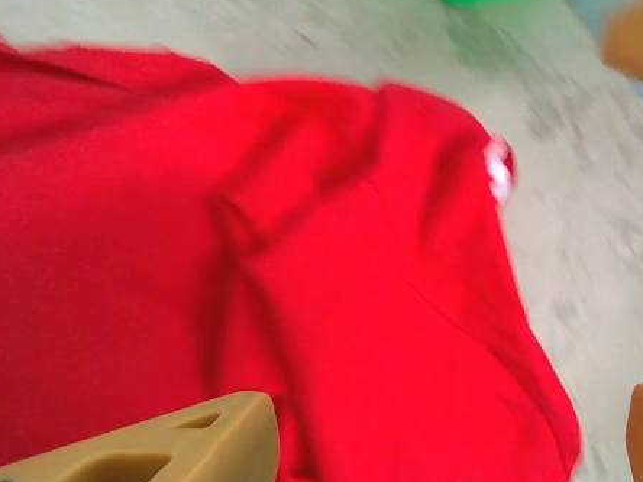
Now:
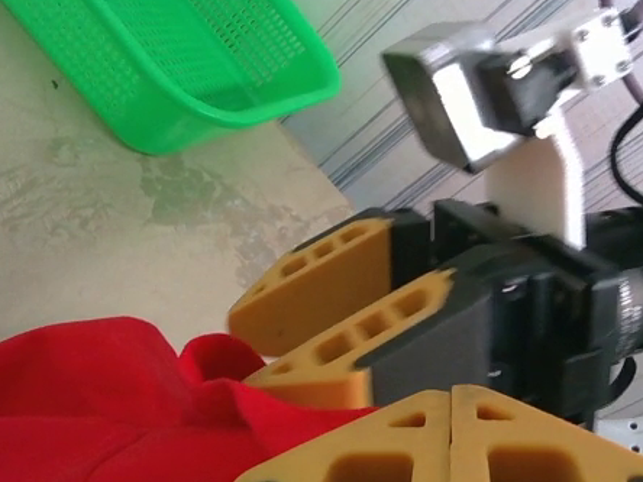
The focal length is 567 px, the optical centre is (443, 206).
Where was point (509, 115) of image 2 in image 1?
moved
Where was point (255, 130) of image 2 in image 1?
[541, 0]
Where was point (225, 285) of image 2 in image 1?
[518, 133]
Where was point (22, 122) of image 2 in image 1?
out of view
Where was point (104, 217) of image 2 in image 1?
[418, 52]
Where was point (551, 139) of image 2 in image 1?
moved
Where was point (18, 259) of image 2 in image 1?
[355, 72]
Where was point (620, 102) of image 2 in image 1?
out of view
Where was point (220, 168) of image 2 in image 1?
[512, 28]
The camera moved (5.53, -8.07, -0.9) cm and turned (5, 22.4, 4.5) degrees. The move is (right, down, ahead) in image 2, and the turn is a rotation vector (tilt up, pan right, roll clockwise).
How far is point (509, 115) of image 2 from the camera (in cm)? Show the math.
Same point in image 1: it moved, so can't triangulate
Depth by eye ≈ 16.1 cm
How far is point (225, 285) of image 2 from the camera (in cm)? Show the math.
Same point in image 1: (518, 133)
Lens distortion: small
With the camera's turn undone = (518, 133) rotated by (-5, -22.4, -4.5) degrees = (289, 185)
Parallax in y = 185 − 285 = -100 px
Pixels from centre = 185 − 206 = -21 px
Depth = (focal length × move down − pixels from centre × move ahead) ÷ parallax = (567 × (-8.07) − (-21) × (-0.9)) ÷ (-100) = (-4575.69 − 18.9) ÷ (-100) = -4594.59 ÷ (-100) = 45.9 cm
